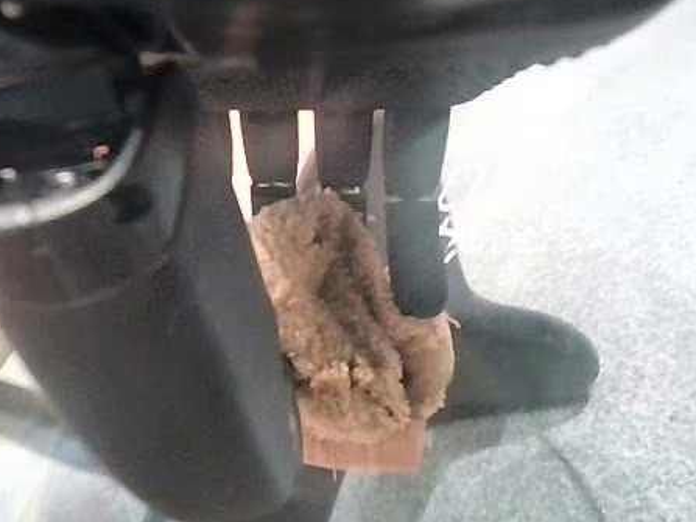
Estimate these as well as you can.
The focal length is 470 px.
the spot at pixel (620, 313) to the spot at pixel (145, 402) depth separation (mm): 433
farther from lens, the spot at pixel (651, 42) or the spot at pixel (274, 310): spot at pixel (651, 42)
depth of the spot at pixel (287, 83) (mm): 65
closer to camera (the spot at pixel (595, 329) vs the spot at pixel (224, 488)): spot at pixel (224, 488)
